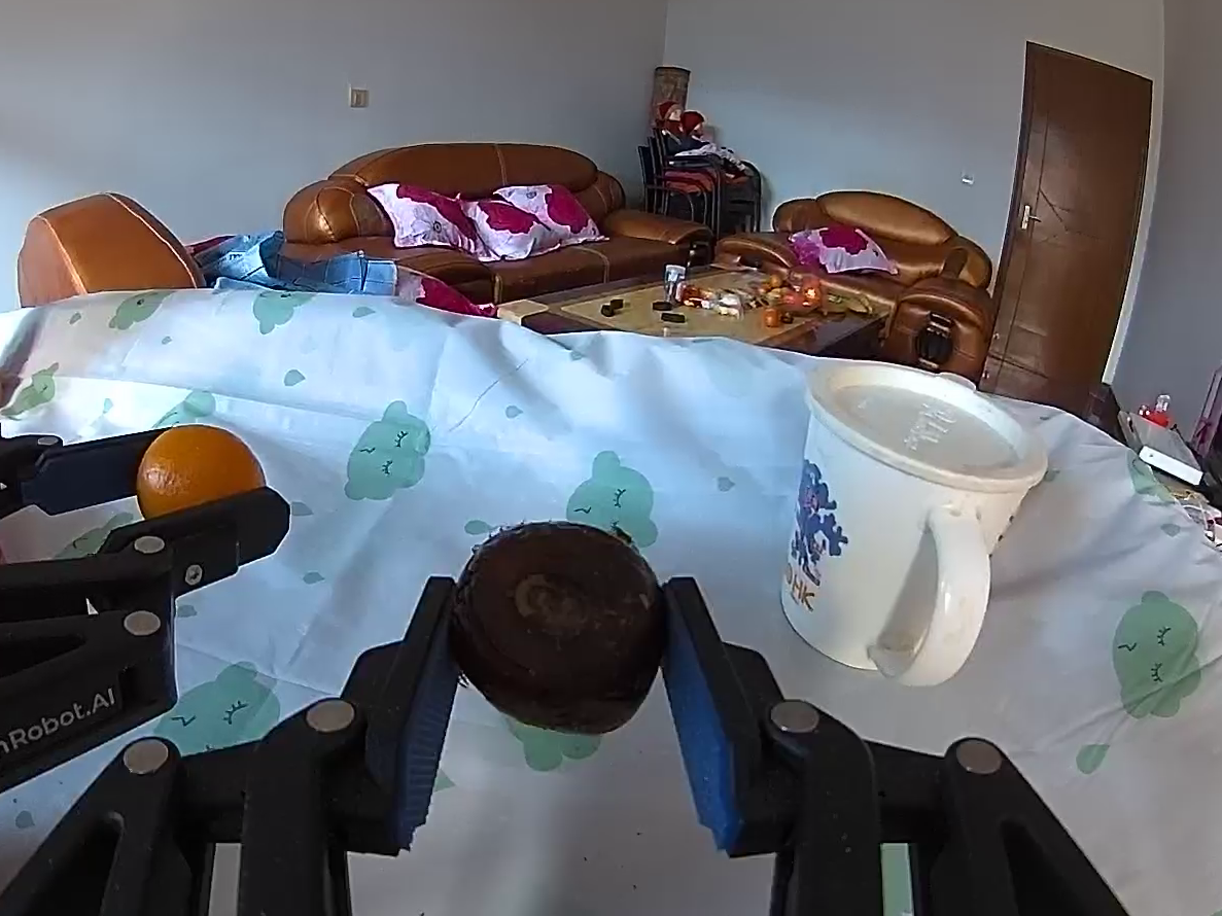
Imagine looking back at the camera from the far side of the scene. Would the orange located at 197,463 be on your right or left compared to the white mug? right
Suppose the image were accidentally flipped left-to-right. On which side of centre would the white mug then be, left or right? left
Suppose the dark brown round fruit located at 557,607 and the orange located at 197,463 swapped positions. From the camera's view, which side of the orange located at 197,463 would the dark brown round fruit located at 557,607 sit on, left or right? left
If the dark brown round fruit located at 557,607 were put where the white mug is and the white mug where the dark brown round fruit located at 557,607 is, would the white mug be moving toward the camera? yes
